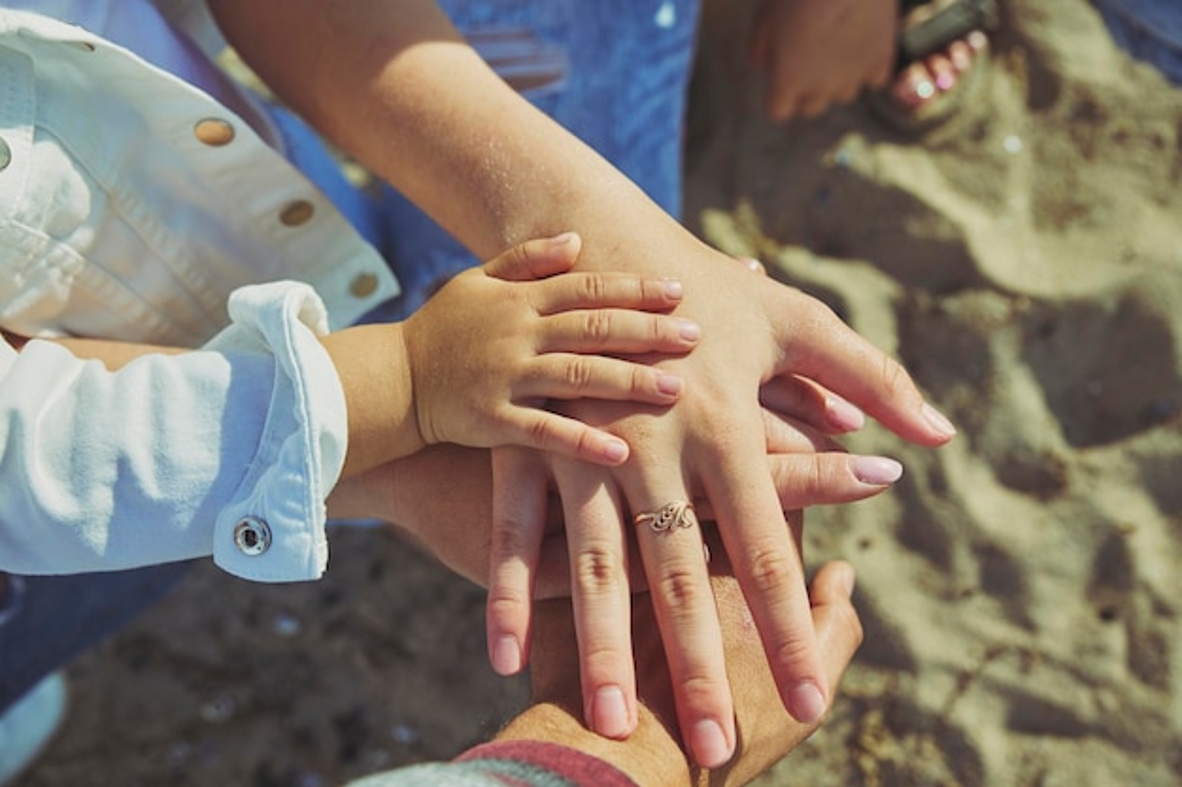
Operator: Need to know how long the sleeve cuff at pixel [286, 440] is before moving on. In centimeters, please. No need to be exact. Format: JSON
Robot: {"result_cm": 10}
